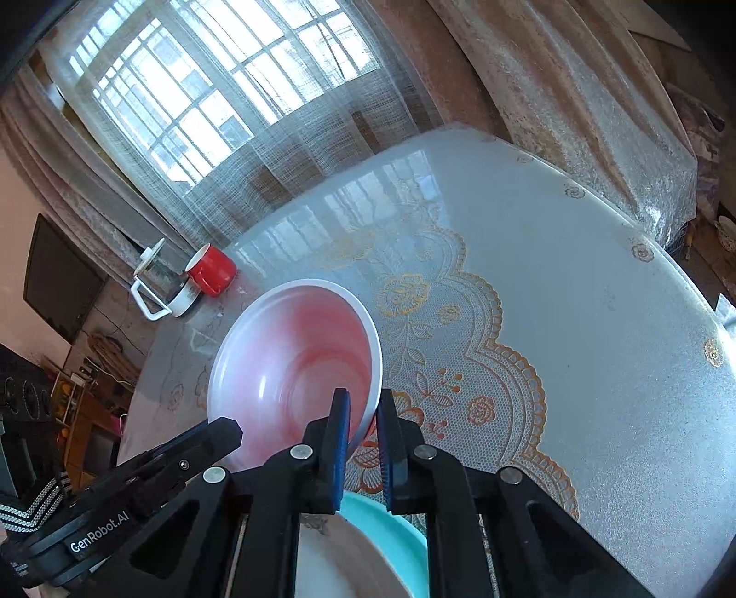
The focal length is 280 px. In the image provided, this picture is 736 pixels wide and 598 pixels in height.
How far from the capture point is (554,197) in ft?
0.841

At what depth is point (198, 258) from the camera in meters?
0.492

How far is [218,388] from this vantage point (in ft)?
0.518

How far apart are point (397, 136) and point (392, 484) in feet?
3.058

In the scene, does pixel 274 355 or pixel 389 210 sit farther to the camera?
pixel 389 210

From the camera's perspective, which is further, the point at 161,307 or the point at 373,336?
the point at 161,307

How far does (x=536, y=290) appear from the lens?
8.29 inches

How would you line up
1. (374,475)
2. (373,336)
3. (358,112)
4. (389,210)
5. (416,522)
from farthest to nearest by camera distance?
(358,112)
(389,210)
(374,475)
(416,522)
(373,336)

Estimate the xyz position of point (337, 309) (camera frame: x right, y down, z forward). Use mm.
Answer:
(-14, -7, 156)

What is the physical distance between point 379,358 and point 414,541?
12.5 cm

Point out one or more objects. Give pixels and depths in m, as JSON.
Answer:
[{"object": "teal plate", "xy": [400, 528], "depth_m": 0.145}]

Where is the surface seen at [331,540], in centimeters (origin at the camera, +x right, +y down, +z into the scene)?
(-1.8, 12.8, 12.9)

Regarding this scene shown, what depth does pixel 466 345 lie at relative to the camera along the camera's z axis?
0.217 metres

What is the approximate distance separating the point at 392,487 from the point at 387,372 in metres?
0.173

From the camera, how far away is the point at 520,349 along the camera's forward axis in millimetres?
191

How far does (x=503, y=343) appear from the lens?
0.201 m

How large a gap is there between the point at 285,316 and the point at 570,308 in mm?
218

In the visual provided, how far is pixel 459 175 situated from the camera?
369mm
